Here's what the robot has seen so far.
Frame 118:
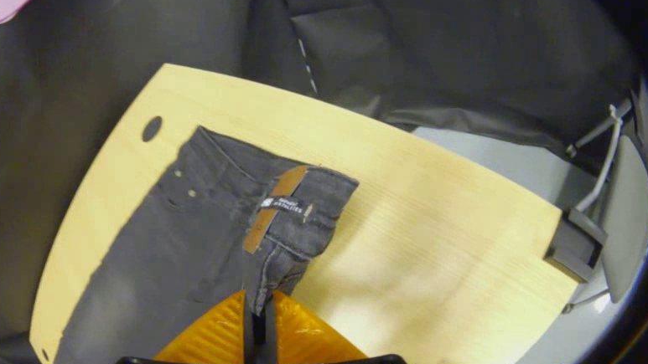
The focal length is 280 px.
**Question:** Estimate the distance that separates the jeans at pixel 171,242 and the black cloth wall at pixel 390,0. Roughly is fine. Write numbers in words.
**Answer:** seventy-seven centimetres

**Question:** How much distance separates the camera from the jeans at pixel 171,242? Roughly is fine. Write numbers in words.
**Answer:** twenty-seven centimetres

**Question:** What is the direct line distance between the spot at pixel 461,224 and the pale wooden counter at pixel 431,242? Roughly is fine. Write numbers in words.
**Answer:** three centimetres

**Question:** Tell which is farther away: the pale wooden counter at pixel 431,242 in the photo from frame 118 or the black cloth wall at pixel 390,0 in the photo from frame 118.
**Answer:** the black cloth wall

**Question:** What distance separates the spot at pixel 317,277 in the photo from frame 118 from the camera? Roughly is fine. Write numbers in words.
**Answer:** twenty-three centimetres

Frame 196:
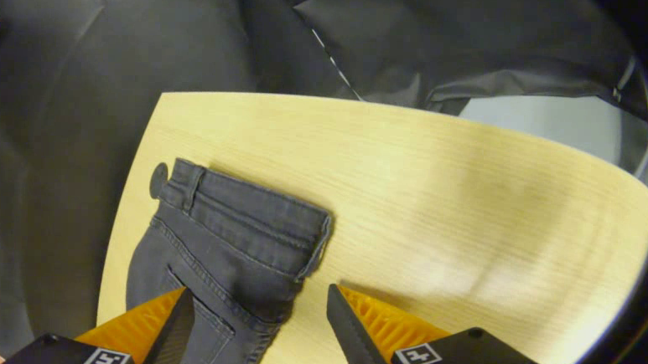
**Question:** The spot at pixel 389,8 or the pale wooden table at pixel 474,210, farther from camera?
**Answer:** the spot at pixel 389,8

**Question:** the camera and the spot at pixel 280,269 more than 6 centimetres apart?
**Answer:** yes

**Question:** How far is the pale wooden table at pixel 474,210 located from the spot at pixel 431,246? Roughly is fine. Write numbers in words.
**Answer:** three centimetres

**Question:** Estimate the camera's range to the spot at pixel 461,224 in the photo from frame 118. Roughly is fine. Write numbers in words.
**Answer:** twenty-one centimetres

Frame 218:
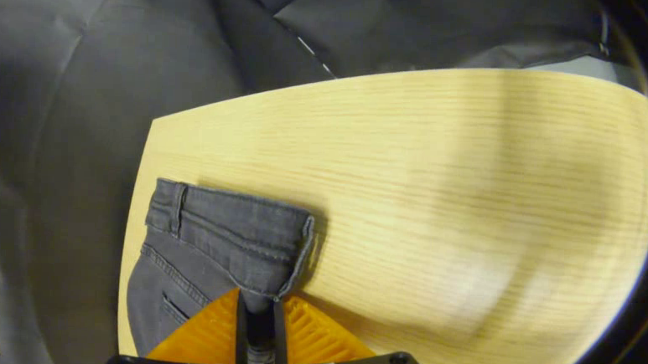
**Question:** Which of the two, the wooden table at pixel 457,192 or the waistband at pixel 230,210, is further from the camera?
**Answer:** the waistband

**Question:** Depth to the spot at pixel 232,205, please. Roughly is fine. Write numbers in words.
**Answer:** fifteen centimetres

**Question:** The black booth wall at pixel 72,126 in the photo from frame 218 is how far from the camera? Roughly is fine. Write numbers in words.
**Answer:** twenty-eight centimetres

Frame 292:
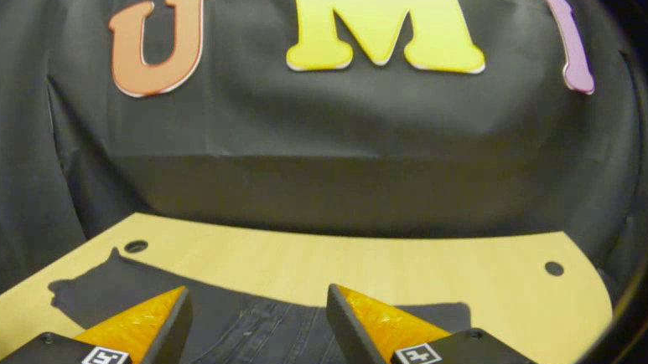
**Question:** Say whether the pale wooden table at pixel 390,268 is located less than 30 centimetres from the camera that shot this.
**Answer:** no

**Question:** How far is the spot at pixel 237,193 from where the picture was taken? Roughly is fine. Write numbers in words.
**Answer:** fifty-four centimetres

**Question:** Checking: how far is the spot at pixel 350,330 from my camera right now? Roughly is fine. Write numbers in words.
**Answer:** ten centimetres

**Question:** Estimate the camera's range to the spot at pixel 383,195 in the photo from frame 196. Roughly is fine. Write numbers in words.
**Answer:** sixteen centimetres

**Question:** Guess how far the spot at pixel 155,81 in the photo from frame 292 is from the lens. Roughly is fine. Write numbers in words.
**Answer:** forty-five centimetres

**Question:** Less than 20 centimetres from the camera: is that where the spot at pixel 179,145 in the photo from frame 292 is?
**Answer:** no

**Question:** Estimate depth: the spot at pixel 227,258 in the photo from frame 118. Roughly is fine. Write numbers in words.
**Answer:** twenty-four centimetres

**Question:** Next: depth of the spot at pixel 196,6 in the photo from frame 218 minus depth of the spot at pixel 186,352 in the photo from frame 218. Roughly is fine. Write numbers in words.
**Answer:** twenty-nine centimetres

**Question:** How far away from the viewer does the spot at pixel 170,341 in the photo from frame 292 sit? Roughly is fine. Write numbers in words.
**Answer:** eight centimetres

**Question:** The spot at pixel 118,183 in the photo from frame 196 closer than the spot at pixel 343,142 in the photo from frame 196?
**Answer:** no

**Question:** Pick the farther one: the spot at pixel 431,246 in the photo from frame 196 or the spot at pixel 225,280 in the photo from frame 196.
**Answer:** the spot at pixel 225,280 in the photo from frame 196

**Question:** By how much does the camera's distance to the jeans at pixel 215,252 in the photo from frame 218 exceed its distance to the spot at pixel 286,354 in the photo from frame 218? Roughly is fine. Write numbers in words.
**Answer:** seven centimetres

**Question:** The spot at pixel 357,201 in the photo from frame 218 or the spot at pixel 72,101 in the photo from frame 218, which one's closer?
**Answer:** the spot at pixel 357,201 in the photo from frame 218

